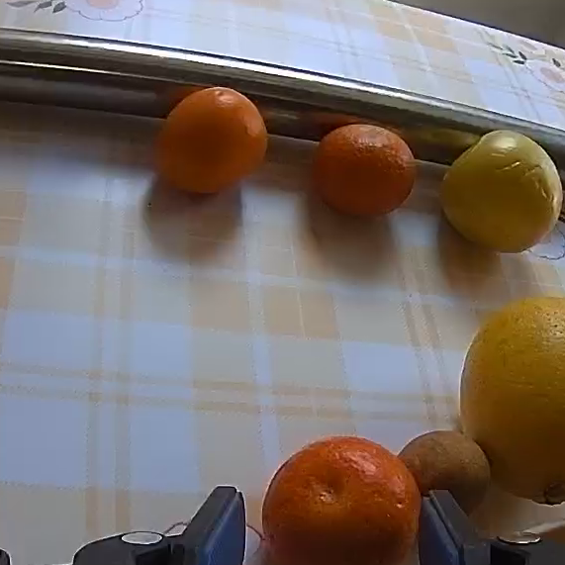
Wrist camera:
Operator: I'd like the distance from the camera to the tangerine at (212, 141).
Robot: 0.238m
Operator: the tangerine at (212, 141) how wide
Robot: 0.038m
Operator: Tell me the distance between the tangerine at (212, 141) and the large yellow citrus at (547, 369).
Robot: 0.129m
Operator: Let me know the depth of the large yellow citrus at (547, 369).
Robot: 0.196m
